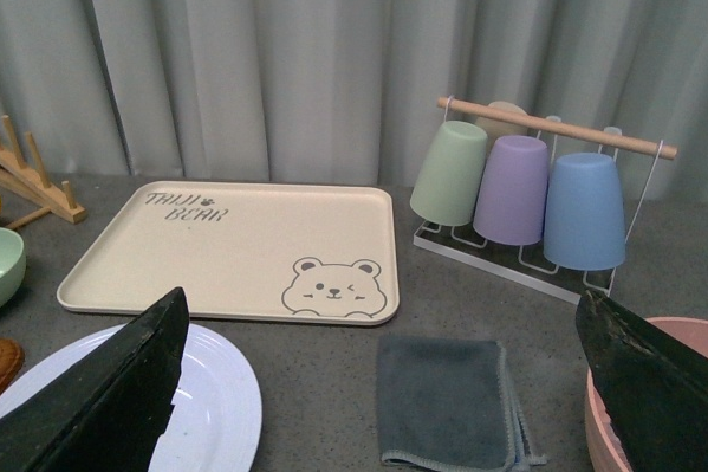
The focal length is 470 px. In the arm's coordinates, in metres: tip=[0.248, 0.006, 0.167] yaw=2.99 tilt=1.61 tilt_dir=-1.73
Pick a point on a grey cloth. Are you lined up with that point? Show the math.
Grey cloth: pixel (443, 401)
Going straight down, the gripper lands: below the picture
Gap right in the picture ≈ 0.082 m
Gap up in the picture ≈ 0.200 m
Picture right, in the arm's axes = (cos(yaw), sin(yaw)) = (cos(2.99), sin(2.99)) = (-0.989, 0.151)
Picture up, in the arm's axes = (-sin(yaw), cos(yaw)) = (-0.151, -0.989)
Move = gap right × picture right + gap up × picture up = 0.082 × (-0.989, 0.151) + 0.200 × (-0.151, -0.989) = (-0.111, -0.185) m
Target = tip + move = (0.248, 0.006) + (-0.111, -0.185) = (0.137, -0.179) m
Distance to move = √((-0.111)² + (-0.185)²) = 0.216 m
Lined up (within 0.02 m)? 0.216 ≥ 0.02, so no
